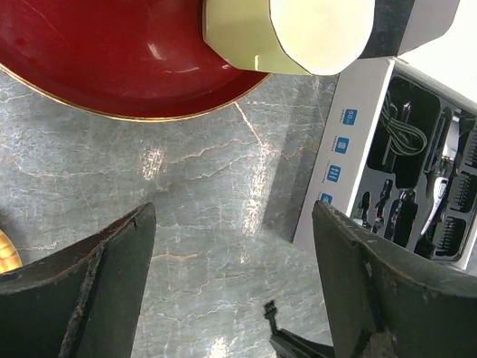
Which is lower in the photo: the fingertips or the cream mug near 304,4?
the fingertips

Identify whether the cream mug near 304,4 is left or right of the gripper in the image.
right

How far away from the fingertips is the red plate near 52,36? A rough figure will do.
18 centimetres

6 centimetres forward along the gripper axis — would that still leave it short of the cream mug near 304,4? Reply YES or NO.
YES

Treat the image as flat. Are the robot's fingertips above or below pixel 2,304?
above

